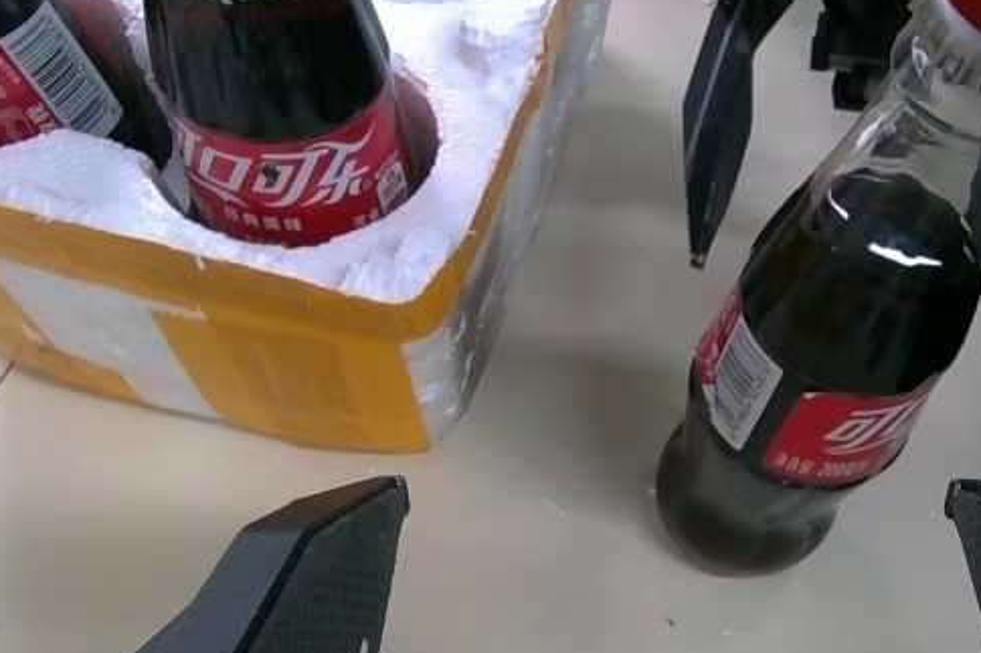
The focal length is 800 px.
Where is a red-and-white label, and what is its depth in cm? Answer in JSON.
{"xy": [302, 193], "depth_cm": 16.8}
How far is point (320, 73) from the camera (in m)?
0.153
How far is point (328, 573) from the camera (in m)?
0.077
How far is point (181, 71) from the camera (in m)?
0.149
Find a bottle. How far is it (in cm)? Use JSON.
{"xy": [836, 334], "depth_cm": 14.9}
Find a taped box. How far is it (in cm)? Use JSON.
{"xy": [350, 340], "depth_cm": 17.8}
